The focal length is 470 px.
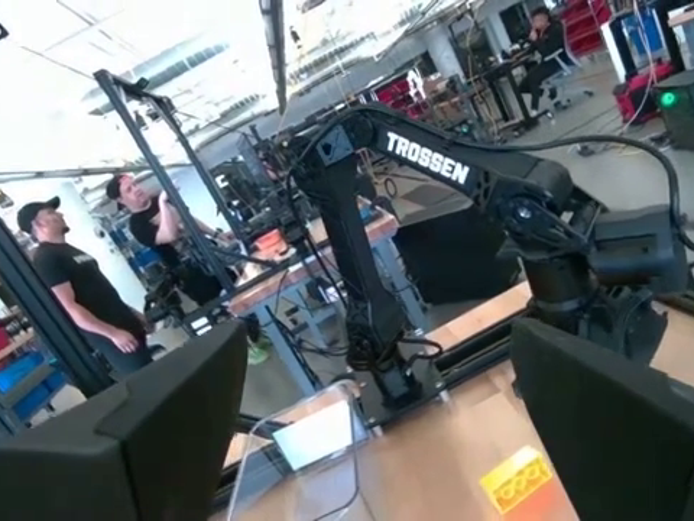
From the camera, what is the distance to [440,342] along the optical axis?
79.7 centimetres

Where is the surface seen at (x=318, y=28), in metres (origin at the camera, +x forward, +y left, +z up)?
(4.860, 0.294, 2.433)

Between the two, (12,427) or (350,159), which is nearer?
(350,159)

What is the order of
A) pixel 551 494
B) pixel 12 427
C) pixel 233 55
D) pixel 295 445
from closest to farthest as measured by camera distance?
pixel 551 494 → pixel 295 445 → pixel 12 427 → pixel 233 55

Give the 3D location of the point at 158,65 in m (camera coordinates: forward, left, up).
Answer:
(4.623, 1.886, 1.947)

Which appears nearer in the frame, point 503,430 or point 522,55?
point 503,430

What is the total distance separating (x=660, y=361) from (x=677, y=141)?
353.1 centimetres

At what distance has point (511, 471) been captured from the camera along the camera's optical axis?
459mm

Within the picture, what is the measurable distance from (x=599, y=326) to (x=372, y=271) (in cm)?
28.4

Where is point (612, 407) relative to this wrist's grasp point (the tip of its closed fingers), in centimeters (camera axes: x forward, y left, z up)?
(-3.6, -3.2, -0.6)

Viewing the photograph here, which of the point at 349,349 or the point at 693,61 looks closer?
the point at 349,349

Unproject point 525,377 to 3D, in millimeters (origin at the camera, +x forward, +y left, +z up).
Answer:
(100, -38, -25)

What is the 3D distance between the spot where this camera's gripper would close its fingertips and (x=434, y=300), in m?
2.829

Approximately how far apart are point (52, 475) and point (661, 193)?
3433 millimetres

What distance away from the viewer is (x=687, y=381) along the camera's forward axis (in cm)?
48.6

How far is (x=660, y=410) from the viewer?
0.064 meters

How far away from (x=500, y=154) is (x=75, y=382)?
0.608 meters

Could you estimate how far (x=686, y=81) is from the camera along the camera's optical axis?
301.7 cm

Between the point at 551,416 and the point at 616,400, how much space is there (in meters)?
0.020

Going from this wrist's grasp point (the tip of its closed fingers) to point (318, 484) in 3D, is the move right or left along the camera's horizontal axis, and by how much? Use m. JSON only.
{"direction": "left", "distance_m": 0.048}

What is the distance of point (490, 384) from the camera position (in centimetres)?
64.5

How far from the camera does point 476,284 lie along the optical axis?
8.798 ft

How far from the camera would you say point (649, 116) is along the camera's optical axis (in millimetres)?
3901

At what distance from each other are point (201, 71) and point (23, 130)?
1.723 meters

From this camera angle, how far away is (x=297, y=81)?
194.30 inches

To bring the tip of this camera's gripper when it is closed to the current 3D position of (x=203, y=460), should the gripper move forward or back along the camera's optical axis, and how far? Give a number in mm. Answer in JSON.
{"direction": "back", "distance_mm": 31}

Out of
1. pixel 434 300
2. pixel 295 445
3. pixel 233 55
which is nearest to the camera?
pixel 295 445
